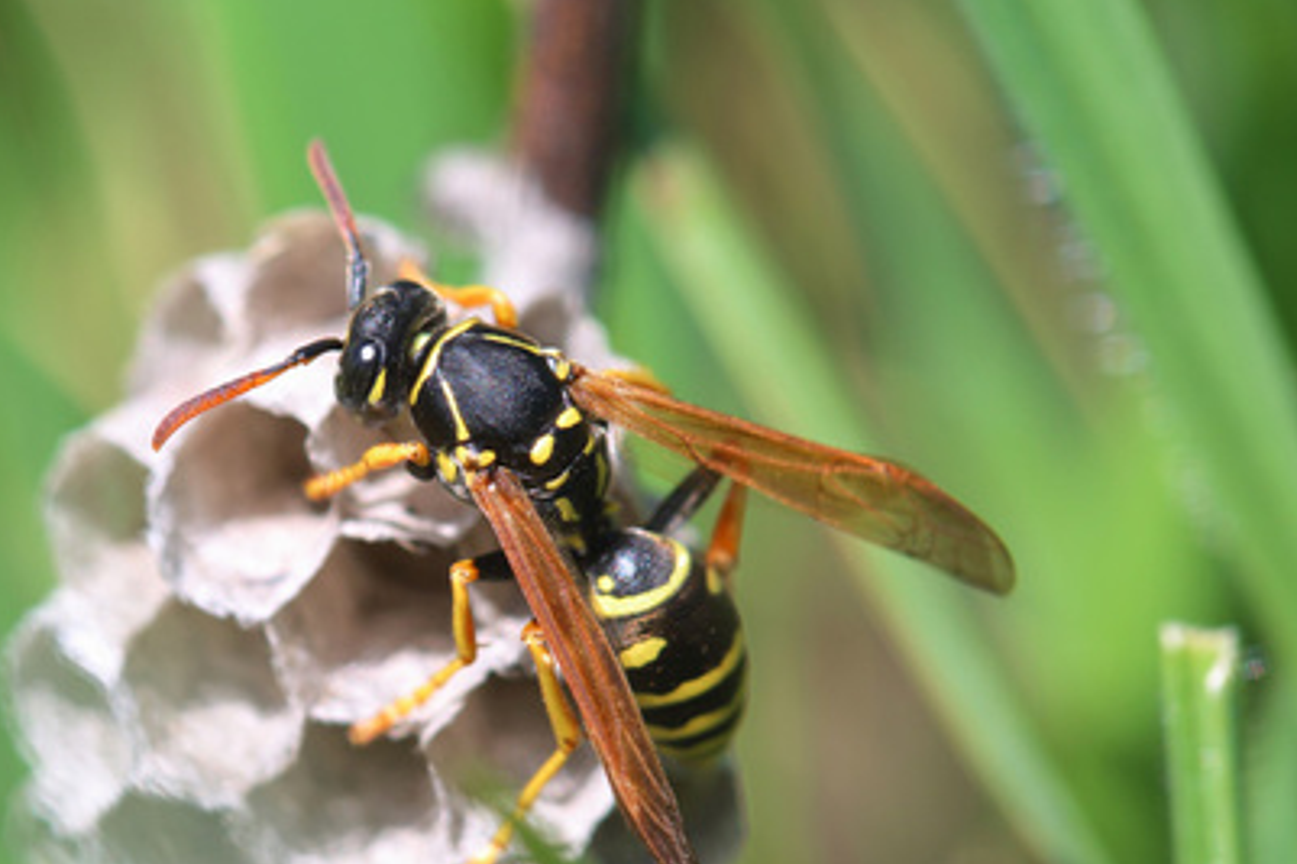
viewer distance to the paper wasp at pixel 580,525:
3.2 inches
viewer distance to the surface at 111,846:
3.0 inches
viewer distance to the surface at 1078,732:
4.2 inches
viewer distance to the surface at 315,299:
3.3 inches
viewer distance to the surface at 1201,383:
3.0 inches
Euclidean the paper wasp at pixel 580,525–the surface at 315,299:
0.4 inches
